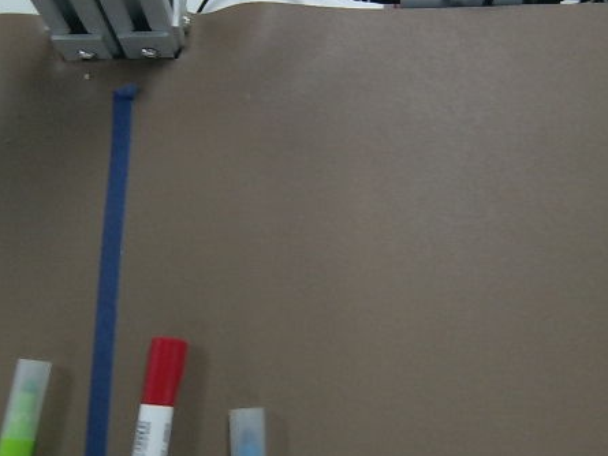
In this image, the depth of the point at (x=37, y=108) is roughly 339 millimetres.
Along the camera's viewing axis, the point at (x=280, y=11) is 349 millimetres out.
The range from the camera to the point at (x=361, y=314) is 308 millimetres.
